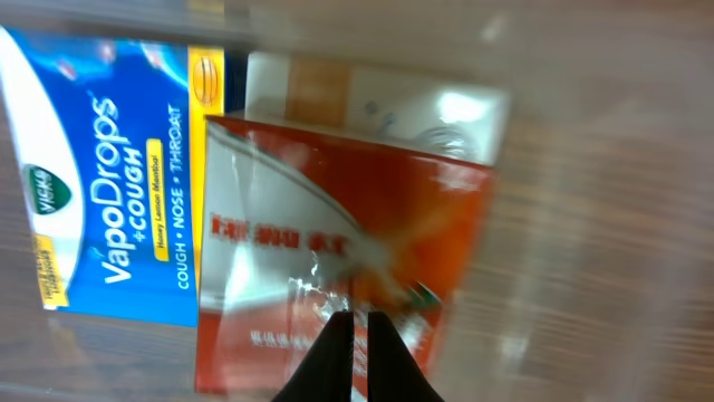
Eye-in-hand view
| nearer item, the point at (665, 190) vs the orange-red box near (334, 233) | The orange-red box near (334, 233). |
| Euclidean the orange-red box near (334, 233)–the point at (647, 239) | 14 cm. |
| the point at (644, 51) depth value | 14 cm. |
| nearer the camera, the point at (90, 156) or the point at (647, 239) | The point at (90, 156). |
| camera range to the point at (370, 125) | 13 cm. |
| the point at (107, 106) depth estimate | 12 cm. |
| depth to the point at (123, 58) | 12 cm. |
